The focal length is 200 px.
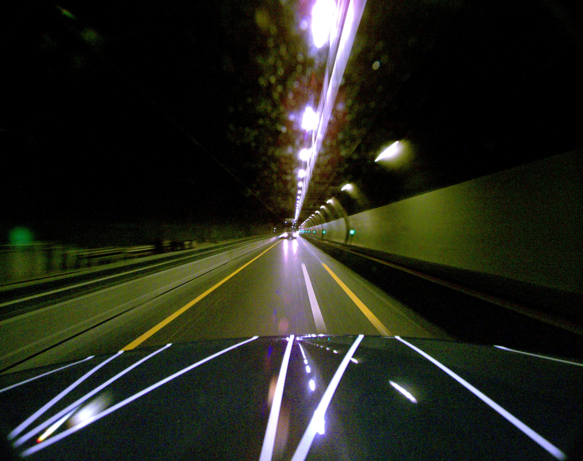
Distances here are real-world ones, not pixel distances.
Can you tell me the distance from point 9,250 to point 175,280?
6.01 m

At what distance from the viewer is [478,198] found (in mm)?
6491

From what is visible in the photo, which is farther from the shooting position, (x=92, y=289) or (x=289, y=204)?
(x=289, y=204)

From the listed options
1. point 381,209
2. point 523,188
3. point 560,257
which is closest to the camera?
point 560,257

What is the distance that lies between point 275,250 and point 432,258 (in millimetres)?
11484

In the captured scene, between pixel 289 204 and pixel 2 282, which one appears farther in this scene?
pixel 289 204

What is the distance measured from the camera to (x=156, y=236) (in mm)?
16078

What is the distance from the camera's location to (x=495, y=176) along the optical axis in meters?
5.76

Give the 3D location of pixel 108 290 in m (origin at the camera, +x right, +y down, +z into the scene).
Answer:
(-5.61, 1.76, 6.25)

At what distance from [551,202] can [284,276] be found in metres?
7.27

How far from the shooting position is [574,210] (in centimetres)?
435

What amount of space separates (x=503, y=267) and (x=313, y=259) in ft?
24.9

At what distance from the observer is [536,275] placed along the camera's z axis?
497 cm

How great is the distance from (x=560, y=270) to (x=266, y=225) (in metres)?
73.9

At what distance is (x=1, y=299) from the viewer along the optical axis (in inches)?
221

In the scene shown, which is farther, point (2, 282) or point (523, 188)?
point (2, 282)

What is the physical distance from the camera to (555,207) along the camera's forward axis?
15.3ft

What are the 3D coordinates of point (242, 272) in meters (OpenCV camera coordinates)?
(-2.07, 1.64, 8.39)

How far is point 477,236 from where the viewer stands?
6729mm

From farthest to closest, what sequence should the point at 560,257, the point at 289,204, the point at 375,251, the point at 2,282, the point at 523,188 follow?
1. the point at 289,204
2. the point at 375,251
3. the point at 2,282
4. the point at 523,188
5. the point at 560,257

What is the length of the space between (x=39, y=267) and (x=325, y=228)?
3610 centimetres

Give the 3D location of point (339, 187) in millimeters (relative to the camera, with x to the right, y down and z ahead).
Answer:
(4162, -4053, 18208)

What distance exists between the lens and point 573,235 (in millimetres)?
4401
